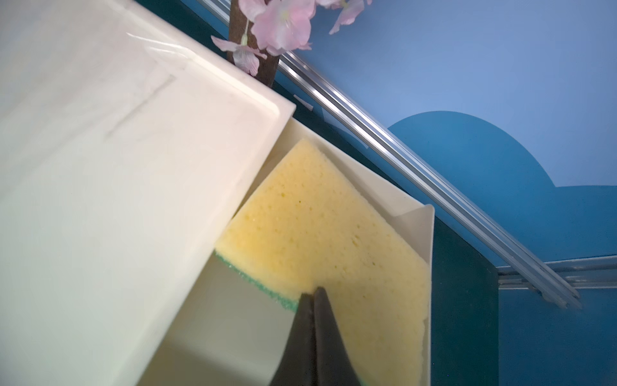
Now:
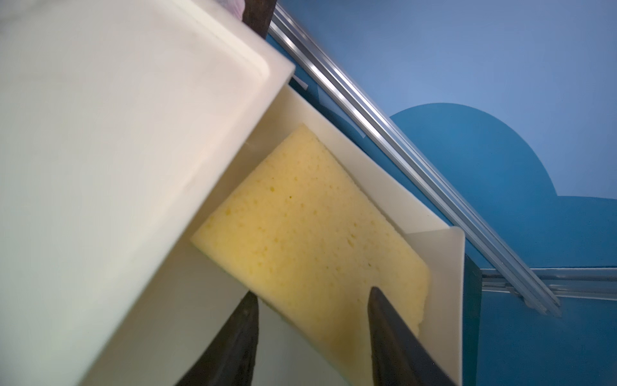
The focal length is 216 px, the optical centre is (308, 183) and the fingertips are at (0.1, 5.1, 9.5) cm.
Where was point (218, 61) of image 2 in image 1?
[247, 111]
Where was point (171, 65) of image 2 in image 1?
[221, 117]
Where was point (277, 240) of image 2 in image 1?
[292, 240]
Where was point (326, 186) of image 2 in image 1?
[330, 191]
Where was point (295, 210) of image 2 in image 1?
[304, 213]
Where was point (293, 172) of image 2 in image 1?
[300, 179]
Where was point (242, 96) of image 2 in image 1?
[264, 131]
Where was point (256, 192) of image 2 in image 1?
[269, 198]
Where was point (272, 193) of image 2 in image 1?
[283, 198]
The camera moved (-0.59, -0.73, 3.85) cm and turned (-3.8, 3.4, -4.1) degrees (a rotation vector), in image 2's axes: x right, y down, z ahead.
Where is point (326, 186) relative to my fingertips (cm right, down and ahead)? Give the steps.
In image 1: (330, 191)
Lens distortion: small
Corrected for the turn = (330, 191) rotated by (3.8, -3.4, 4.1) degrees = (317, 178)
Disparity in x = 317 - 326 = -9 px, too small to triangulate
Depth ≈ 12.2 cm
Right of the camera = (x - centre x) × depth / focal length = (326 - 308) × 12.2 / 216 = 1.0 cm
Down from the camera = (y - centre y) × depth / focal length = (186 - 183) × 12.2 / 216 = 0.2 cm
From the fingertips = (right, down, depth) - fingertips = (1.0, 0.2, 12.2) - (0.1, 5.1, 9.5) = (0.9, -4.9, 2.7) cm
Between the fingers? no
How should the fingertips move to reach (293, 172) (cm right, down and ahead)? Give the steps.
In image 1: (300, 179)
Lens distortion: small
Corrected for the turn = (300, 179) rotated by (3.8, -3.4, 4.1) degrees = (288, 164)
Disparity in y = 164 - 172 = -8 px, too small to triangulate
Depth ≈ 11.3 cm
Right of the camera = (x - centre x) × depth / focal length = (293 - 308) × 11.3 / 216 = -0.8 cm
Down from the camera = (y - centre y) × depth / focal length = (172 - 183) × 11.3 / 216 = -0.6 cm
From the fingertips = (right, down, depth) - fingertips = (-0.8, -0.6, 11.3) - (0.1, 5.1, 9.5) = (-0.9, -5.7, 1.8) cm
Between the fingers? no
